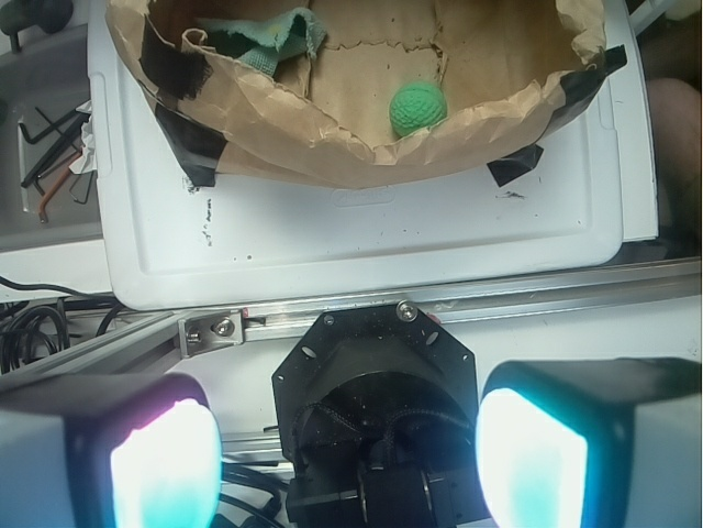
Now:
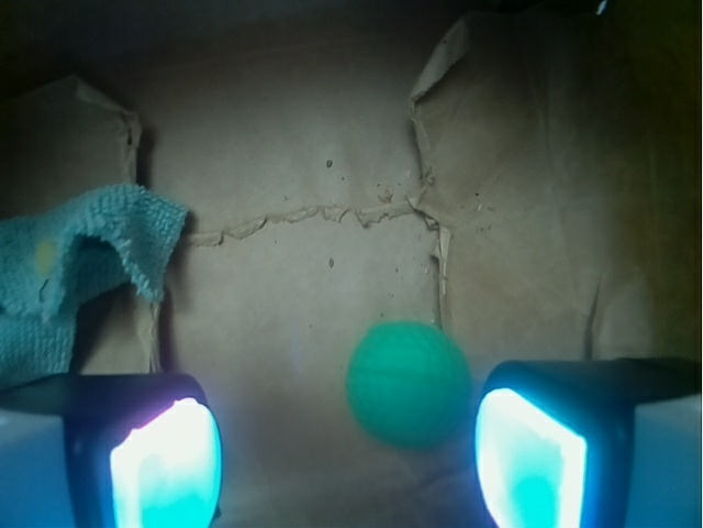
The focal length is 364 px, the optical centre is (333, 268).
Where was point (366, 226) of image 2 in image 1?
[407, 51]
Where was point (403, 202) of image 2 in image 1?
[426, 42]
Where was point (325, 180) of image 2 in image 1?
[390, 27]
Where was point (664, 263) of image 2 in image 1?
[548, 72]
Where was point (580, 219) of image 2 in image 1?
[516, 59]
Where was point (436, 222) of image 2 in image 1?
[441, 51]
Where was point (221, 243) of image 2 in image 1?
[338, 49]
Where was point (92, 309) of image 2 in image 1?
[277, 69]
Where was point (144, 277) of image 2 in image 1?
[311, 45]
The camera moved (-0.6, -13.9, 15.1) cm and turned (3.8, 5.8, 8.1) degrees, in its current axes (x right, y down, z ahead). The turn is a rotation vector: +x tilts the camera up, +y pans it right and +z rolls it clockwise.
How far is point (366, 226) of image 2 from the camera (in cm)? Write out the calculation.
In image 1: (407, 51)
Lens distortion: too large to triangulate
Depth: about 13.7 cm
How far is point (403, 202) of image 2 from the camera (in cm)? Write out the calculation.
In image 1: (426, 42)
Lens distortion: too large to triangulate
Depth: about 13.5 cm
